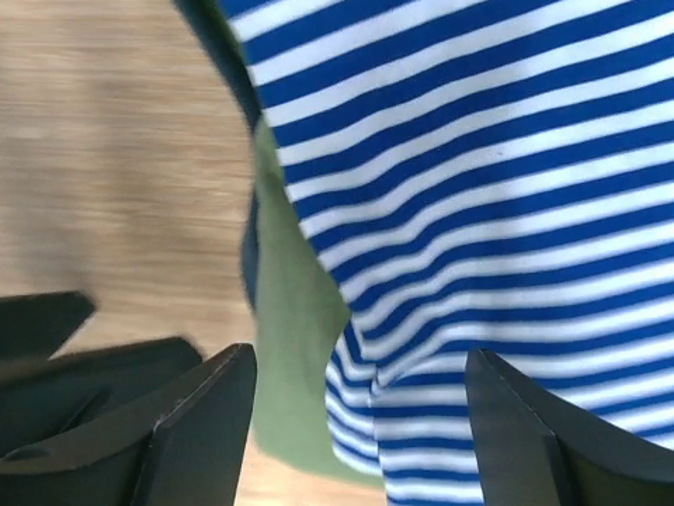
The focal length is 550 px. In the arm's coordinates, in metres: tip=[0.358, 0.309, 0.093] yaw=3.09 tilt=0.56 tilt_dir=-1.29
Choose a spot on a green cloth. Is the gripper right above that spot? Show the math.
Green cloth: pixel (301, 309)
Spot straight below the gripper: (362, 349)
Offset right in the picture ≈ -0.028 m
Offset up in the picture ≈ -0.002 m
Picture right, in the arm's axes = (cos(yaw), sin(yaw)) = (cos(3.09), sin(3.09)) = (-0.999, 0.052)
Picture up, in the arm's axes = (-sin(yaw), cos(yaw)) = (-0.052, -0.999)
Move = offset right * picture right + offset up * picture up = -0.028 * (-0.999, 0.052) + (-0.002) * (-0.052, -0.999) = (0.028, 0.001) m
New position = tip + move = (0.358, 0.309) + (0.028, 0.001) = (0.386, 0.310) m
Length of the move = sqrt(0.028^2 + 0.001^2) = 0.028 m
Lined up (within 0.02 m)? 0.028 >= 0.02, so no
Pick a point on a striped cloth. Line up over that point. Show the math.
Striped cloth: pixel (548, 158)
Spot straight below the gripper: (362, 349)
Offset right in the picture ≈ 0.045 m
Offset up in the picture ≈ 0.054 m
Picture right, in the arm's axes = (cos(yaw), sin(yaw)) = (cos(3.09), sin(3.09)) = (-0.999, 0.052)
Picture up, in the arm's axes = (-sin(yaw), cos(yaw)) = (-0.052, -0.999)
Move = offset right * picture right + offset up * picture up = 0.045 * (-0.999, 0.052) + 0.054 * (-0.052, -0.999) = (-0.048, -0.052) m
New position = tip + move = (0.358, 0.309) + (-0.048, -0.052) = (0.310, 0.257) m
Length of the move = sqrt((-0.048)^2 + (-0.052)^2) = 0.071 m
Lined up before moving (within 0.02 m)? 0.071 >= 0.02, so no
